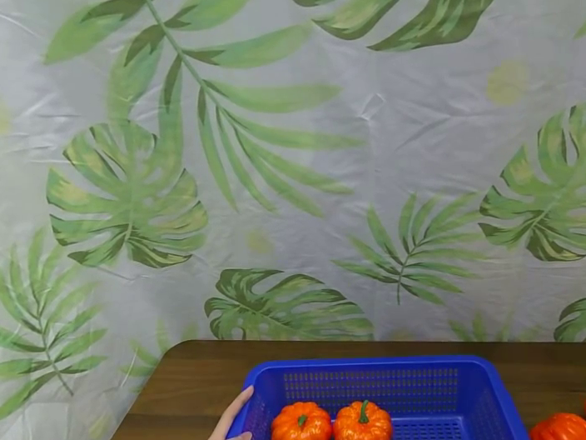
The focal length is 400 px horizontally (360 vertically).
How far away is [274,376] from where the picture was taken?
570 millimetres

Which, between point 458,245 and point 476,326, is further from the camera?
point 476,326

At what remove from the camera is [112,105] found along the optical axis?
1.786 ft

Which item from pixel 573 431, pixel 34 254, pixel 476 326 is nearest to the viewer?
pixel 573 431

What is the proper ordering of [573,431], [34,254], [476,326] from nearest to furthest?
[573,431]
[34,254]
[476,326]

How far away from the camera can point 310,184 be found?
22.28 inches

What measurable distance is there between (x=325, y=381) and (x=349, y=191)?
0.308 metres

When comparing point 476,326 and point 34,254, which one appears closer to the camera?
point 34,254

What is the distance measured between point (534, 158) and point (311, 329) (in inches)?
19.00

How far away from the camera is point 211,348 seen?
2.515ft

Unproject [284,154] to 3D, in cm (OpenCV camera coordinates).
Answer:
(-0.9, -9.7, 55.1)

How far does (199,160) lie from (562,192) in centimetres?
50.9

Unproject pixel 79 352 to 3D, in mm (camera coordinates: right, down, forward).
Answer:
(-287, 202, 586)

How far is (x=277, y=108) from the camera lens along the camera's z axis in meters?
0.520

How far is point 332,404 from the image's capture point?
575 mm

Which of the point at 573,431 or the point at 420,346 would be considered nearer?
the point at 573,431

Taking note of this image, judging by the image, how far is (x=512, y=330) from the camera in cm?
65.8

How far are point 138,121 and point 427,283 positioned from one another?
1.598 feet

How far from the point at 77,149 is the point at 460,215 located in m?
0.523

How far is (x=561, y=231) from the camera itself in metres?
0.546

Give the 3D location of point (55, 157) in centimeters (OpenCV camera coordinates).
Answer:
(-29.9, -8.7, 56.5)

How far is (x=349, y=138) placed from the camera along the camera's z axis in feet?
1.707

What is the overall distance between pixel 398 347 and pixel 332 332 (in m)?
0.124
